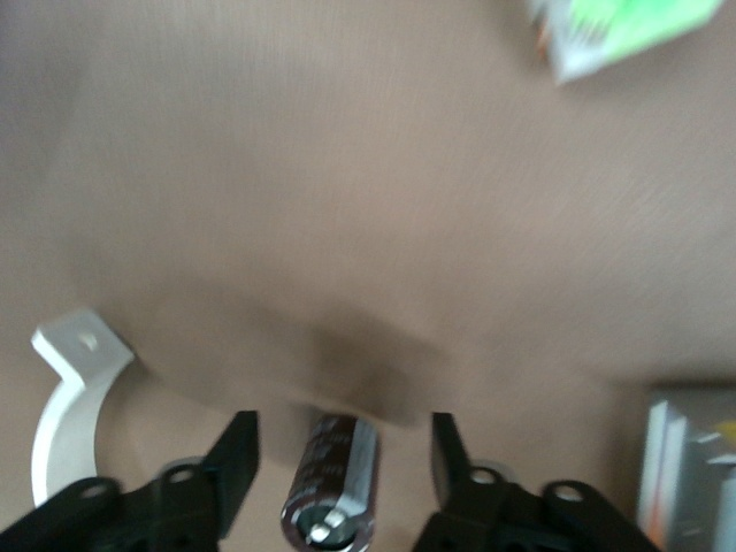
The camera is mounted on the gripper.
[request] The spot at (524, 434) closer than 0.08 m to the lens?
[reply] no
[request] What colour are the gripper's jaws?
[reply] Black
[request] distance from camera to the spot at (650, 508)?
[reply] about 0.159 m
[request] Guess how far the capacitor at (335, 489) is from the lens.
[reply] about 0.141 m
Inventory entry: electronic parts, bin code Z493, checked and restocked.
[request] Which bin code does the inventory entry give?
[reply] Z493
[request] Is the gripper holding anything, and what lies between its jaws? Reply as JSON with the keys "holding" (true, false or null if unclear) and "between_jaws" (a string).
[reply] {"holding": false, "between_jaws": "cylindrical capacitor"}
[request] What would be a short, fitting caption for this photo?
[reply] Robot gripper approaching a capacitor
